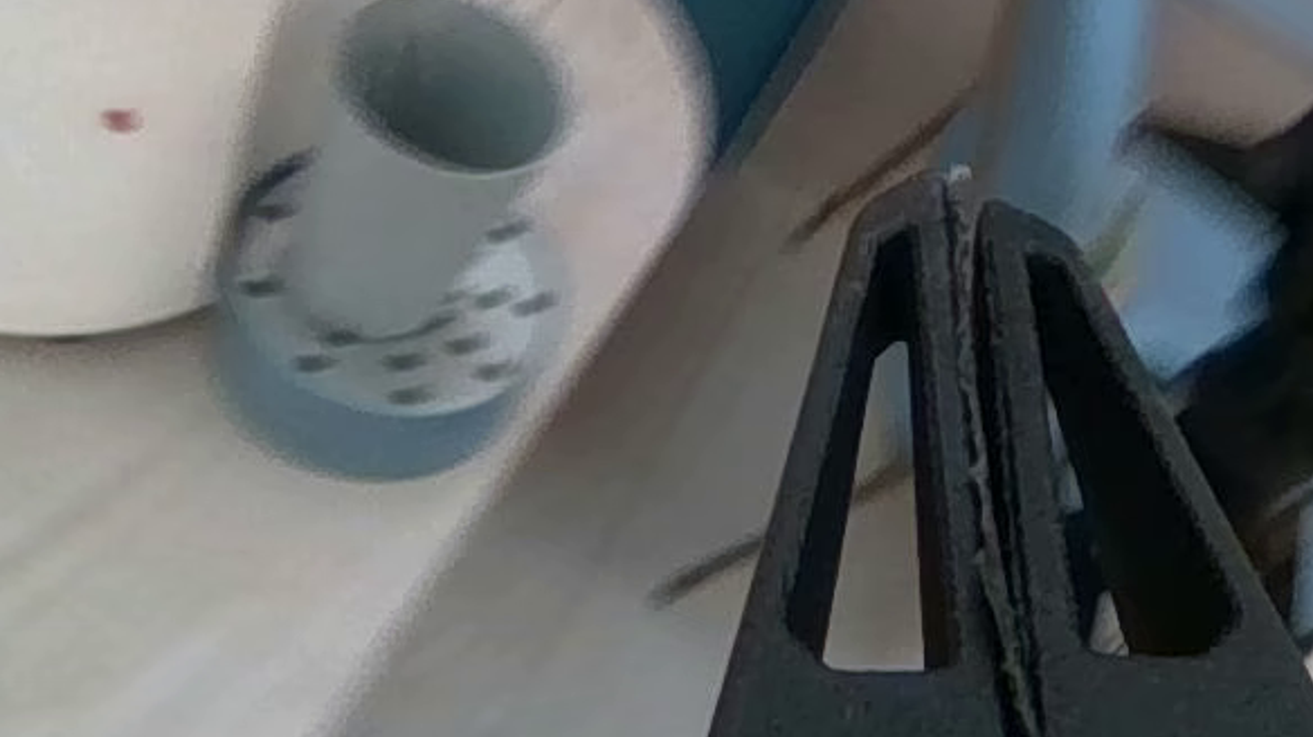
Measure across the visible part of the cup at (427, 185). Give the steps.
Physical span: about 12.3 cm
Opposite edges: (392, 336), (470, 2)
Span in the image = sqrt((470 - 392)^2 + (336 - 2)^2) = 343 px
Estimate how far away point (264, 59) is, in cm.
48.3
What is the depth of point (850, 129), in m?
1.674
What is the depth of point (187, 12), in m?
0.419
